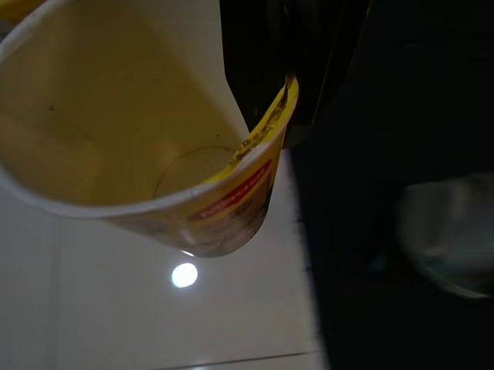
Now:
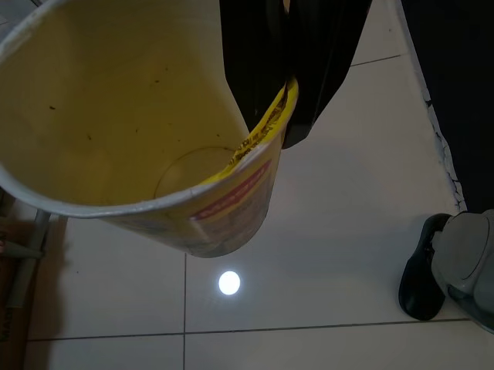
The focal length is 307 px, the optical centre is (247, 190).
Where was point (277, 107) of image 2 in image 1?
on the gripper
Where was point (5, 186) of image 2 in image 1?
on the gripper
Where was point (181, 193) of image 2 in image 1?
on the gripper
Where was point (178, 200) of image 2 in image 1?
on the gripper
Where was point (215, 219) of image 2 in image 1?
on the gripper
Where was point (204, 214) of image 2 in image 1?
on the gripper
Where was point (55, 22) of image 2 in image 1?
on the gripper
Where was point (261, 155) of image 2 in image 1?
on the gripper
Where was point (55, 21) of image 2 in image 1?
on the gripper
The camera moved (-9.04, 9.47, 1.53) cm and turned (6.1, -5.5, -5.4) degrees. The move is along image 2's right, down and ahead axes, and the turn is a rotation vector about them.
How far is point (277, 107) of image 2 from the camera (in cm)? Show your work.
Same point in image 1: it moves with the camera, so can't triangulate
Depth by eye ~ 6.4 cm
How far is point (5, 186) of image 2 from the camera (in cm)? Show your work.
Same point in image 1: it moves with the camera, so can't triangulate
Depth by eye ~ 6.5 cm
